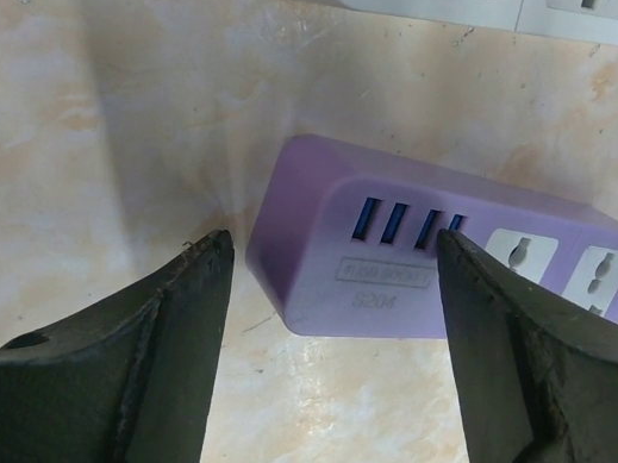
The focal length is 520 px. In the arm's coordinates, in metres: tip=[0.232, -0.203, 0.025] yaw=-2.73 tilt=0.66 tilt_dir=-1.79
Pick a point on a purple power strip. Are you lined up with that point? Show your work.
Purple power strip: pixel (357, 204)
Spot straight below the gripper: (333, 244)
Error right in the picture: about 0.000 m
Error up in the picture: about 0.018 m
Picture right, in the arm's axes = (cos(yaw), sin(yaw)) = (cos(-2.73), sin(-2.73)) = (-0.916, -0.400)
Picture up, in the arm's axes = (-sin(yaw), cos(yaw)) = (0.400, -0.916)
Move = error right * picture right + error up * picture up = 0.000 * (-0.916, -0.400) + 0.018 * (0.400, -0.916) = (0.007, -0.016) m
New position = tip + move = (0.232, -0.203) + (0.007, -0.016) = (0.239, -0.219) m
Length of the move = sqrt(0.007^2 + (-0.016)^2) = 0.017 m
Lined up (within 0.02 m)? 0.017 < 0.02, so yes
